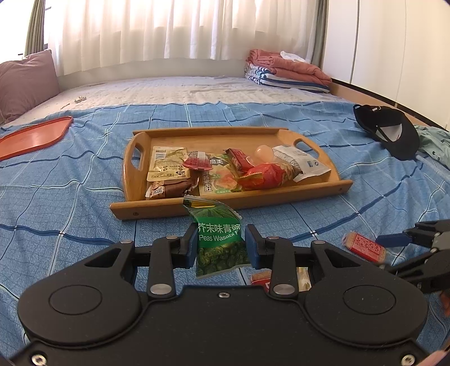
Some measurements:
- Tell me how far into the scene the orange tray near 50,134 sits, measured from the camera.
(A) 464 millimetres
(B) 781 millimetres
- (A)
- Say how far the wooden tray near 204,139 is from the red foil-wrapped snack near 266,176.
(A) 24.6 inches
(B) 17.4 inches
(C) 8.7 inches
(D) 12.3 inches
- (C)
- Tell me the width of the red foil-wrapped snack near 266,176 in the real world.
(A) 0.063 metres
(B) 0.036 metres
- (B)
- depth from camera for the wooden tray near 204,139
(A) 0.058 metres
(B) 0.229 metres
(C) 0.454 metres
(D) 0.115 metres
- (C)
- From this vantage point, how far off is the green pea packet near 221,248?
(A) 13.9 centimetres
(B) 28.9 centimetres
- (A)
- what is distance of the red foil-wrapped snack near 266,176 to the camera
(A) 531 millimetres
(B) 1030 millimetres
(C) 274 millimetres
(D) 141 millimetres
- (C)
